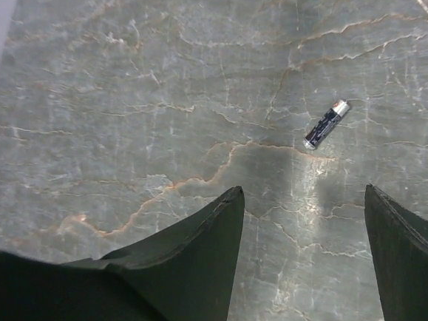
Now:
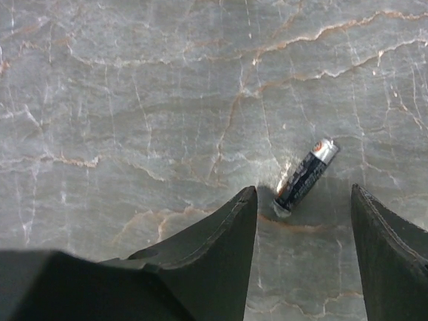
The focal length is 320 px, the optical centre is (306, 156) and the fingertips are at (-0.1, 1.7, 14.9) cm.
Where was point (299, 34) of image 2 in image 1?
[330, 28]
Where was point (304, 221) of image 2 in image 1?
[324, 154]
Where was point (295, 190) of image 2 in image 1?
[319, 131]
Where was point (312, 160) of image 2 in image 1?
[331, 113]
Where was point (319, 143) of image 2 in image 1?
[337, 102]
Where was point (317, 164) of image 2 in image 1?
[334, 115]
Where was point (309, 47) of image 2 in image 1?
[336, 38]
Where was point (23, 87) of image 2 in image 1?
[150, 58]
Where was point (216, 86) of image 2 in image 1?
[272, 62]
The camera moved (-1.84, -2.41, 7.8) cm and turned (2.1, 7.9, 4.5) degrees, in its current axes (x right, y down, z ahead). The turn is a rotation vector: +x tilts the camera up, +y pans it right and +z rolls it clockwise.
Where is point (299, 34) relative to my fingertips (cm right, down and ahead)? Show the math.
Same point in image 1: (330, 28)
Lens distortion: small
Corrected for the turn = (330, 28) rotated by (-2.1, -7.9, -4.5) degrees = (276, 42)
Parallax in x = 276 - 299 = -23 px
Pixels from centre = 276 - 306 = -30 px
Depth = (focal length × move right - pixels from centre × move ahead) / parallax = (320 × (-1.84) - (-30) × 7.8) / (-23) = (-588.8 - (-234)) / (-23) = -354.8 / (-23) = 15.4 cm
Right of the camera = (x - centre x) × depth / focal length = (299 - 306) × 15.4 / 320 = -0.3 cm
Down from the camera = (y - centre y) × depth / focal length = (34 - 156) × 15.4 / 320 = -5.9 cm
Offset = (right, down, depth) - fingertips = (-0.3, -5.9, 15.4) - (-0.1, 1.7, 14.9) = (-0.2, -7.6, 0.5) cm
Between the fingers? no
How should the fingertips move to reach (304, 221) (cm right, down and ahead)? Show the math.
Same point in image 1: (324, 154)
Lens distortion: small
Corrected for the turn = (324, 154) rotated by (-2.1, -7.9, -4.5) degrees = (280, 166)
Parallax in y = 166 - 221 = -55 px
Pixels from centre = 166 - 156 = 10 px
Depth = (focal length × move down - pixels from centre × move ahead) / parallax = (320 × (-2.41) - 10 × 7.8) / (-55) = (-771.2 - 78) / (-55) = -849.2 / (-55) = 15.4 cm
Right of the camera = (x - centre x) × depth / focal length = (304 - 306) × 15.4 / 320 = -0.1 cm
Down from the camera = (y - centre y) × depth / focal length = (221 - 156) × 15.4 / 320 = 3.1 cm
Offset = (right, down, depth) - fingertips = (-0.1, 3.1, 15.4) - (-0.1, 1.7, 14.9) = (0.0, 1.4, 0.5) cm
Between the fingers? maybe
